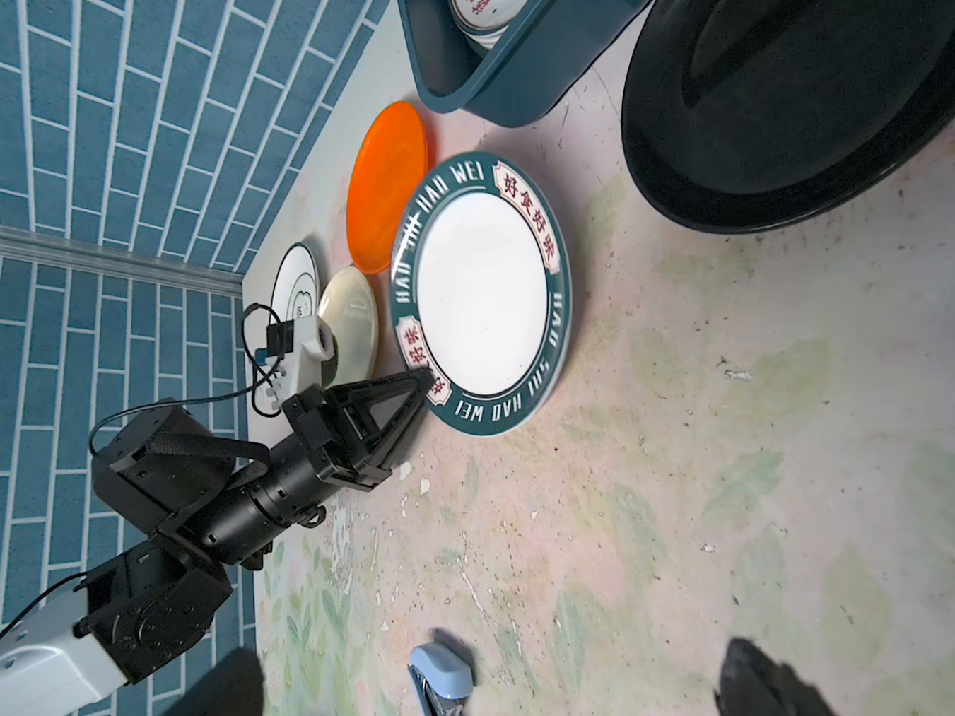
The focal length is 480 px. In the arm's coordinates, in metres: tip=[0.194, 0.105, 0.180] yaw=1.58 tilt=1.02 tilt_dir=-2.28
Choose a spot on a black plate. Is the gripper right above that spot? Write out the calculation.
Black plate: pixel (808, 61)
Where the gripper would land: (791, 554)
Gap right in the picture ≈ 0.026 m
Gap up in the picture ≈ 0.195 m
Picture right, in the arm's axes = (cos(yaw), sin(yaw)) = (cos(1.58), sin(1.58)) = (-0.009, 1.000)
Picture up, in the arm's axes = (-sin(yaw), cos(yaw)) = (-1.000, -0.009)
Move = gap right * picture right + gap up * picture up = 0.026 * (-0.009, 1.000) + 0.195 * (-1.000, -0.009) = (-0.195, 0.024) m
Target = tip + move = (0.194, 0.105) + (-0.195, 0.024) = (-0.001, 0.129) m
Length of the move = sqrt((-0.195)^2 + 0.024^2) = 0.196 m
Lined up (within 0.02 m)? 0.196 >= 0.02, so no
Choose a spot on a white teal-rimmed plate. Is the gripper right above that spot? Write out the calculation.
White teal-rimmed plate: pixel (478, 253)
Where the gripper would land: (791, 554)
Gap right in the picture ≈ -0.184 m
Gap up in the picture ≈ 0.182 m
Picture right, in the arm's axes = (cos(yaw), sin(yaw)) = (cos(1.58), sin(1.58)) = (-0.009, 1.000)
Picture up, in the arm's axes = (-sin(yaw), cos(yaw)) = (-1.000, -0.009)
Move = gap right * picture right + gap up * picture up = -0.184 * (-0.009, 1.000) + 0.182 * (-1.000, -0.009) = (-0.180, -0.186) m
Target = tip + move = (0.194, 0.105) + (-0.180, -0.186) = (0.014, -0.081) m
Length of the move = sqrt((-0.180)^2 + (-0.186)^2) = 0.259 m
Lined up (within 0.02 m)? 0.259 >= 0.02, so no
